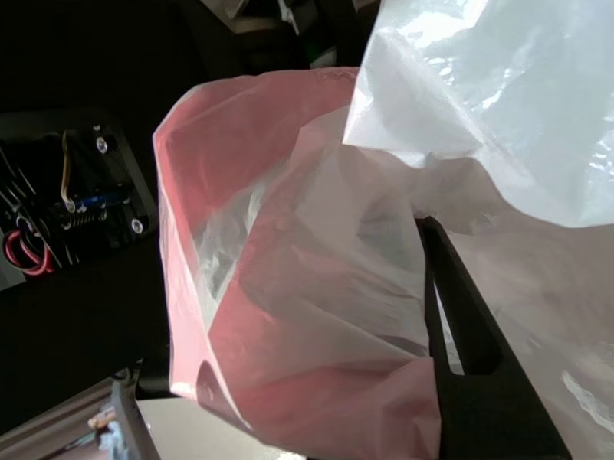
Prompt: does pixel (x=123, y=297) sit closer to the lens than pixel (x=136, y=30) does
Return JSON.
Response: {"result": true}

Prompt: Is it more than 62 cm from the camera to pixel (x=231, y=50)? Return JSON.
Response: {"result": false}

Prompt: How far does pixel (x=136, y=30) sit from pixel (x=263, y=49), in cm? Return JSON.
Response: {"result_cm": 10.0}

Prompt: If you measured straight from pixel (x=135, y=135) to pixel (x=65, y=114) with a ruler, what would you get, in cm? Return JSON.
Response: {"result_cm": 2.9}

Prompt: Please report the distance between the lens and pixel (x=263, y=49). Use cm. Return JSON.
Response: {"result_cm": 32.7}

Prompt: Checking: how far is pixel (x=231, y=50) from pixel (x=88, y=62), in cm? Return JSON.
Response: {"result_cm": 8.7}

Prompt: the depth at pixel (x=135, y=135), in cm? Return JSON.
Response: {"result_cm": 23.5}

